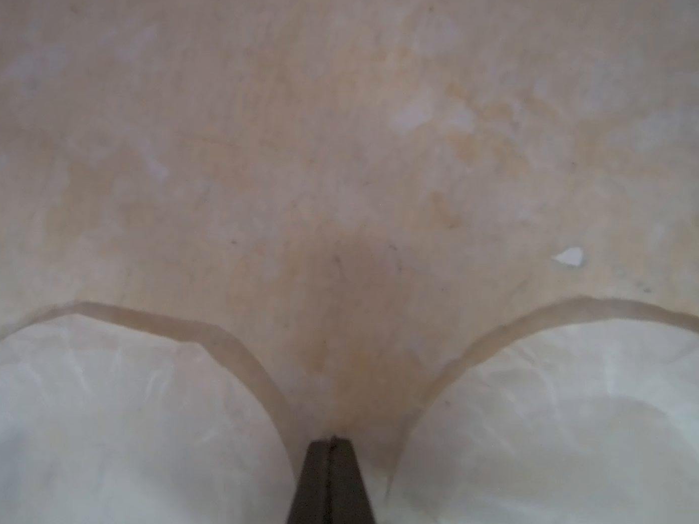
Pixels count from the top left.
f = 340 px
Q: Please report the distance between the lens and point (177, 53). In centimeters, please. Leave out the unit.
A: 9.7
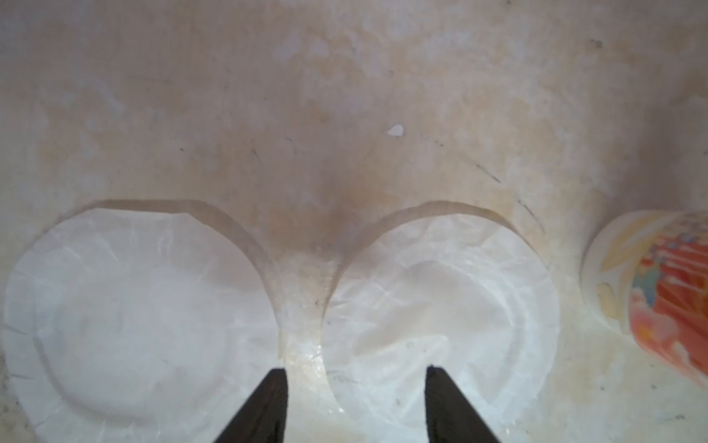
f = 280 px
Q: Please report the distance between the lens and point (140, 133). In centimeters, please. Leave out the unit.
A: 12.4
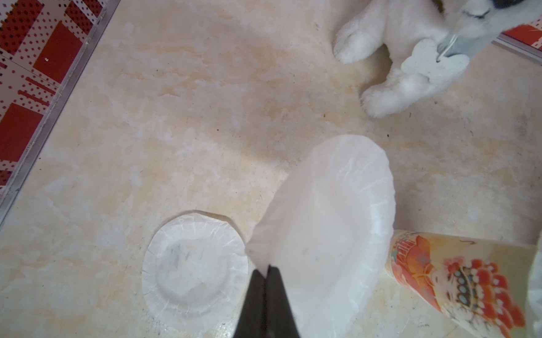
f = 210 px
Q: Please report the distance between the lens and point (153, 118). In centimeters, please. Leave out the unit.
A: 25.9
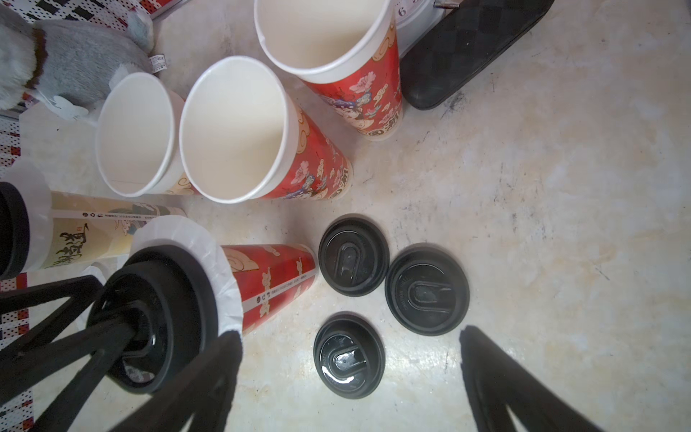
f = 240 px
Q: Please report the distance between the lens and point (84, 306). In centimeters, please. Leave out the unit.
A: 17.1
